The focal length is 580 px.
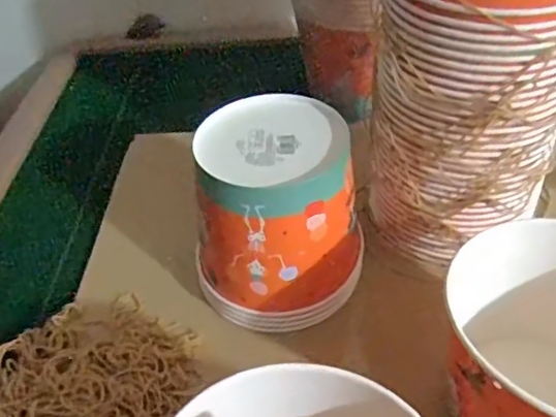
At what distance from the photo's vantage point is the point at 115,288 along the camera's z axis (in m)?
0.571

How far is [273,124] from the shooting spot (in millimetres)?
503

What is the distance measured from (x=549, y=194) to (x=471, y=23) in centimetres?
29.7

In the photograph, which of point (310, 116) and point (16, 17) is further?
point (16, 17)

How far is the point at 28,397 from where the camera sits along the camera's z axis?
1.476 ft

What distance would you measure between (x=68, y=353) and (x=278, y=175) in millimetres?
231

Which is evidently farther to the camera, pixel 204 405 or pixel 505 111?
pixel 505 111

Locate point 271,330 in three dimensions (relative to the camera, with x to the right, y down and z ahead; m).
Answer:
(-0.006, 0.110, 0.518)

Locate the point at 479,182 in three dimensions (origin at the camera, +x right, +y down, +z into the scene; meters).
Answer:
(0.171, -0.022, 0.492)

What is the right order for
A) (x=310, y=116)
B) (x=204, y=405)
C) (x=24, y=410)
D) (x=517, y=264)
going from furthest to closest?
(x=310, y=116) > (x=24, y=410) > (x=517, y=264) > (x=204, y=405)

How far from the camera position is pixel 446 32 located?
42.4 cm

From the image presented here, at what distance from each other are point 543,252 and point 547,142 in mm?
129

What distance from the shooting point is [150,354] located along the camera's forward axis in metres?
0.483

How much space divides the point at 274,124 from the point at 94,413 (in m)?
0.271

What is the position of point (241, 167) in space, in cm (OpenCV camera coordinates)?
(-2.9, -3.2, 45.8)

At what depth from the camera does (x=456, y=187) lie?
503 millimetres

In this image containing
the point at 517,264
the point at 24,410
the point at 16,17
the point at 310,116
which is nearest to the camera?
the point at 517,264

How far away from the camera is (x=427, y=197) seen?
0.518m

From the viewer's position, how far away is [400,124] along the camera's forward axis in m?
0.496

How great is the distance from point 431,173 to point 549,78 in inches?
4.61

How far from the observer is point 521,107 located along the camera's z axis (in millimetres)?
446

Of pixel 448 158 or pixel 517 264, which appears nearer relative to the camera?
pixel 517 264

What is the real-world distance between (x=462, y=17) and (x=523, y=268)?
0.594 feet
